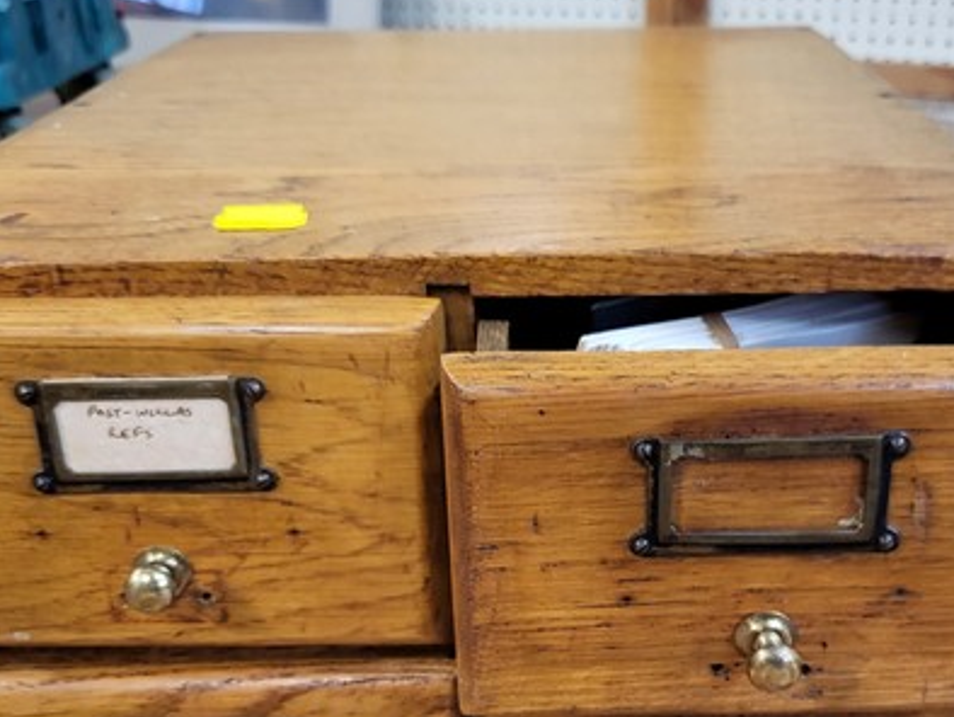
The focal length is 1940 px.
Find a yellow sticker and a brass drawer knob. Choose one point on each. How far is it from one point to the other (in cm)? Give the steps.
Yellow sticker: pixel (262, 216), depth: about 55.5 cm
Brass drawer knob: pixel (768, 650), depth: about 51.2 cm
Gap across the image: about 18.5 cm
Depth gap = 55.5 - 51.2 = 4.3 cm
Distance = sqrt(gap across the image^2 + depth gap^2) = sqrt(18.5^2 + 4.3^2) = 19.0 cm
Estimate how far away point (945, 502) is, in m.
0.503
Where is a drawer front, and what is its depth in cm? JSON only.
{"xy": [763, 526], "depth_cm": 50.8}
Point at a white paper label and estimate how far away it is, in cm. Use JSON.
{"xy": [146, 437], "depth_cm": 52.4}
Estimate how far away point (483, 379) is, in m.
0.491
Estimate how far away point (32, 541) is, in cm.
54.1
